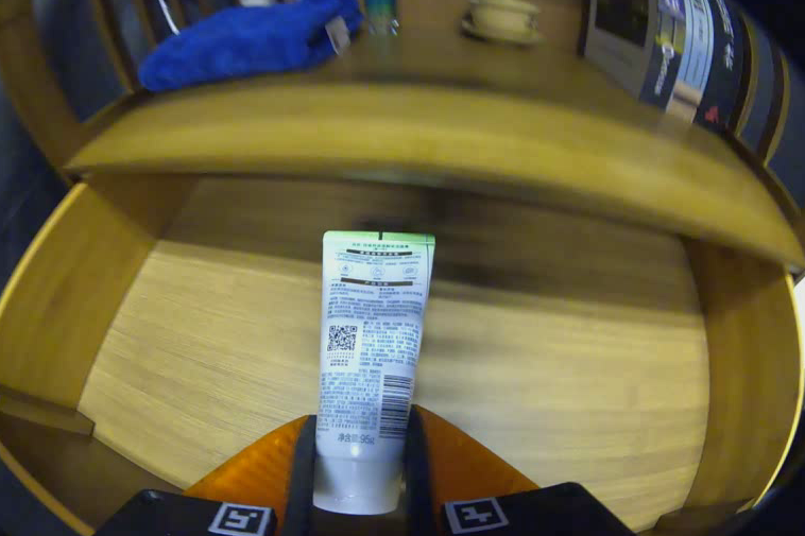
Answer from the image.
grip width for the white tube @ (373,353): 36 millimetres.
